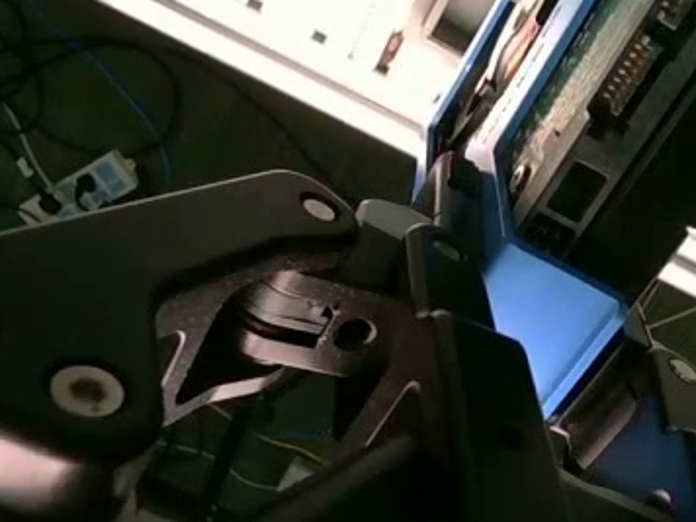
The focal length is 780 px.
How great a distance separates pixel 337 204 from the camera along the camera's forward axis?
11.6 centimetres

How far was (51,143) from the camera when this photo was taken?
1.445 m

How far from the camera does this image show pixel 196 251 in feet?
0.309

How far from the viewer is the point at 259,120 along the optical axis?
1373 mm

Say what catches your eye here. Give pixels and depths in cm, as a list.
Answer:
- disk (614, 16): 13.1 cm

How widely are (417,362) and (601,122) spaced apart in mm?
52

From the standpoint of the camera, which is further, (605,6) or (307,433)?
(307,433)

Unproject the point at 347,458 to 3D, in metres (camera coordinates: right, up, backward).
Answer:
(0.000, -0.021, -0.082)

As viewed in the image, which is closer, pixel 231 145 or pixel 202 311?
pixel 202 311

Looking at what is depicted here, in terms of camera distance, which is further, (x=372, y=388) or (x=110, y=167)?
(x=110, y=167)

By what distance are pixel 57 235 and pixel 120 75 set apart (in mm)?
1367

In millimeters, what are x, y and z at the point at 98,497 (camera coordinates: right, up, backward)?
(-21, -21, -70)

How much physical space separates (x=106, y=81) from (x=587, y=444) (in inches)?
54.06

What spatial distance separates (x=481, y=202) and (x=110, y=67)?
1.329m

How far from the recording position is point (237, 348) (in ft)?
0.359

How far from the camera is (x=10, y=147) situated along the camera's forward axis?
145.9 centimetres

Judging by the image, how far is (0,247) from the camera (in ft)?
0.271

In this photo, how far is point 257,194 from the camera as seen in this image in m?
0.109
